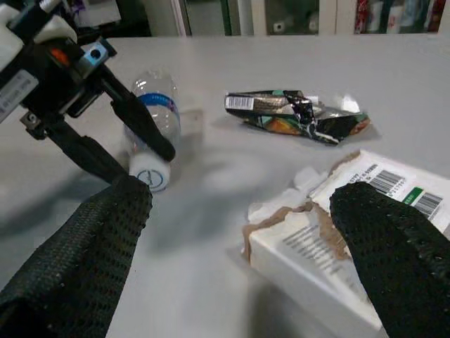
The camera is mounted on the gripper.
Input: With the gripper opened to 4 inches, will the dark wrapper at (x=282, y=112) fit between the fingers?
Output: yep
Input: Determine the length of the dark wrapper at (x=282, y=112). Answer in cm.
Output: 13.6 centimetres
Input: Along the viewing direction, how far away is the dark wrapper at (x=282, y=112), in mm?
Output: 262 millimetres
